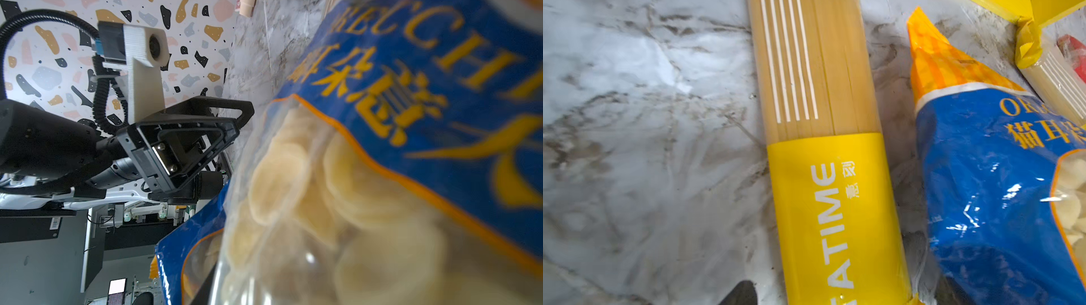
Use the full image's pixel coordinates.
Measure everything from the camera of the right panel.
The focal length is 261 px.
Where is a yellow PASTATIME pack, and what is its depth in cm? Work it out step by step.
Position in the image: (823, 105)
Edges: (766, 139), (880, 122)
Size in pixels = √((880 − 766)² + (139 − 122)²) = 115 px
Physical size ≈ 8.0 cm
Depth = focal length × physical size ÷ size in pixels = 261 × 8.0 ÷ 115 = 18.2 cm
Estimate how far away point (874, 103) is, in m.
0.194
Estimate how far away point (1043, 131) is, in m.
0.151
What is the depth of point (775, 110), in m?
0.156
